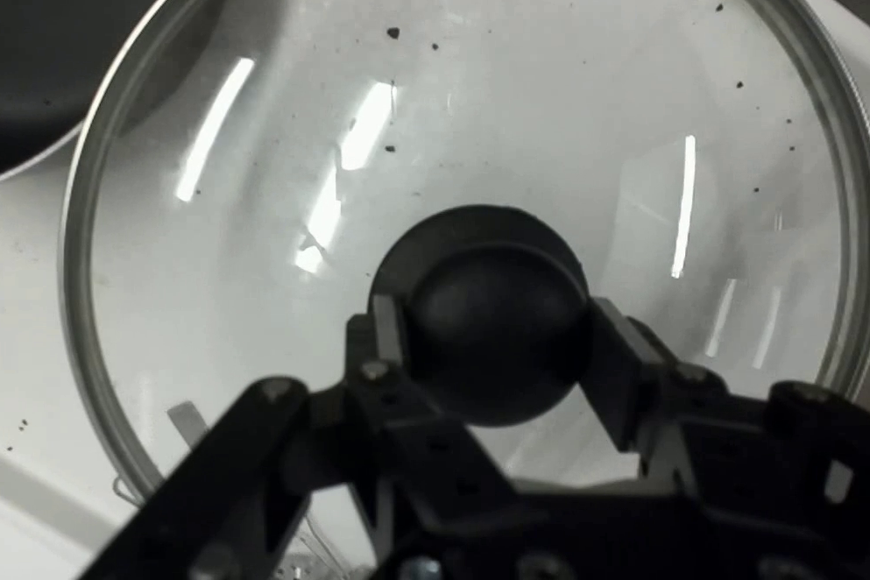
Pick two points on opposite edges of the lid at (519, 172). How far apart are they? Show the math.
Physical size ~ 24.2 cm
Opposite edges: (64, 239), (865, 123)
Apparent size = sqrt((865 - 64)**2 + (239 - 123)**2) = 809 px
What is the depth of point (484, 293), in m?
0.154
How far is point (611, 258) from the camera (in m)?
0.328
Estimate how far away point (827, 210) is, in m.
0.310
